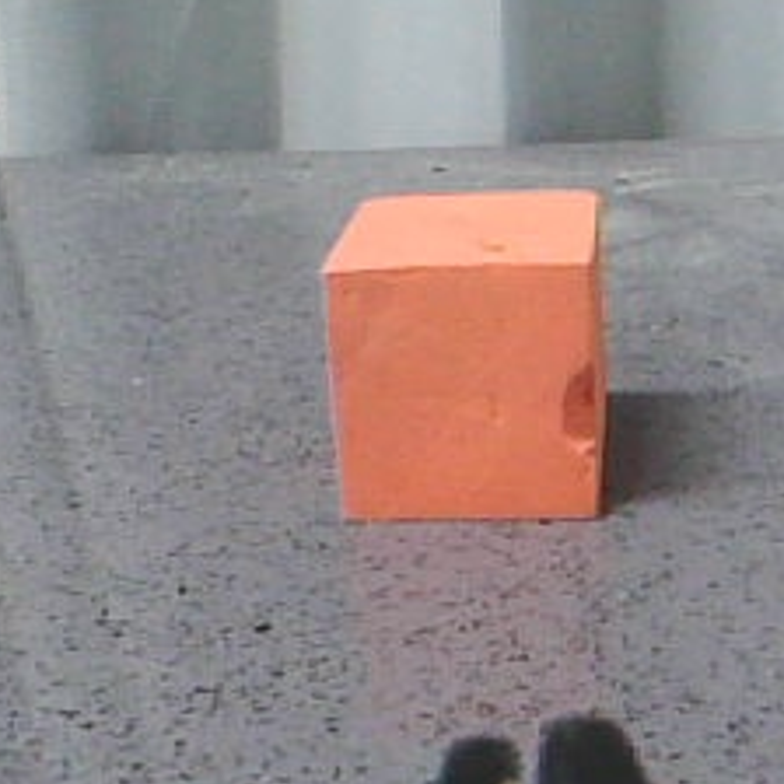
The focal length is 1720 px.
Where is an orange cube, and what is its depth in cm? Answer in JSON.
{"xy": [463, 299], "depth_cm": 37.6}
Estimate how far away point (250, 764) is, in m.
0.307
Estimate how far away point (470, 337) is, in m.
0.379
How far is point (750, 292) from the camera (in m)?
0.538
